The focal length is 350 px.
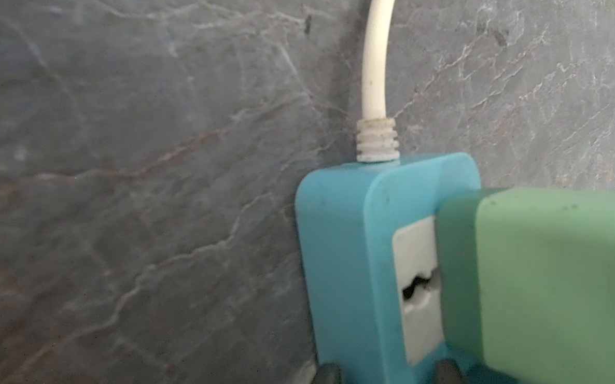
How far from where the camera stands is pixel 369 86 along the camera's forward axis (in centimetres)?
10.4

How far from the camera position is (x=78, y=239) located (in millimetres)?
82

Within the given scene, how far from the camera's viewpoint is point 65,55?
7.9 cm

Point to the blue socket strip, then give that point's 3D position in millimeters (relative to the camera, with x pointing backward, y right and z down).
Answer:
(361, 256), at (-80, 13, 14)

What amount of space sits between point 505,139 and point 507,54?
4.0 centimetres

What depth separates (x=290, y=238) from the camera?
10.5cm

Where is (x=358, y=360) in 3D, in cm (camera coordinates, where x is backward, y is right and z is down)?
(-8.9, 1.4, 4.0)

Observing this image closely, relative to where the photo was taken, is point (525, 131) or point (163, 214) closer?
point (163, 214)

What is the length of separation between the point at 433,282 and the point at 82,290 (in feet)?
0.256

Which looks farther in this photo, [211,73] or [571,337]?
[211,73]

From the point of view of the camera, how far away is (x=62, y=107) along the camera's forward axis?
80 mm

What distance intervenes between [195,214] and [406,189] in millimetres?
52

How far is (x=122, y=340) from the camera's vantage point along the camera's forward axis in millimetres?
86

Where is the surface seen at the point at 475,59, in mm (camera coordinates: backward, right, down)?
(-145, 76, -56)

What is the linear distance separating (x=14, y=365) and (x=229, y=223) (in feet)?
0.146

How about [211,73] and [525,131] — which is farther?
[525,131]

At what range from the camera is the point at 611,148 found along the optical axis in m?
0.246

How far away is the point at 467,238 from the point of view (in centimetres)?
7.9
